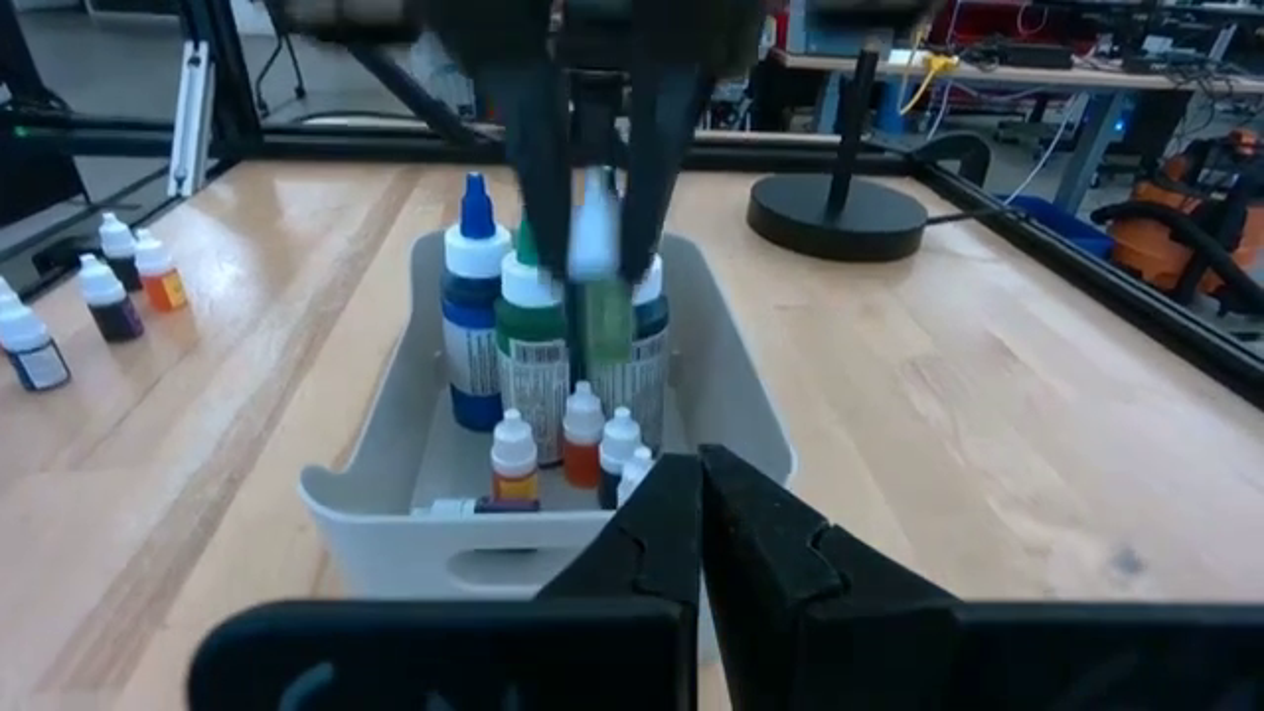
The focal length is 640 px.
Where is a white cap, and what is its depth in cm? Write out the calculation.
Location: (510, 435)
Edges: (514, 409), (514, 476)
Size in the image = 476 - 409 = 67 px
Real size: about 2.6 cm
Distance from the camera = focal length * real size / size in the image = 640 * 2.6 / 67 = 24.8 cm
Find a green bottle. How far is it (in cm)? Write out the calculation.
Location: (534, 356)
Edges: (498, 344), (565, 340)
Size in the image = sqrt((565 - 498)^2 + (344 - 340)^2) = 67 px
Real size: about 2.7 cm
Distance from the camera = focal length * real size / size in the image = 640 * 2.7 / 67 = 25.8 cm
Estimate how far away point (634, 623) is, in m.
0.035
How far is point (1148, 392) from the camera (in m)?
0.375
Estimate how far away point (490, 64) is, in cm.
15.1
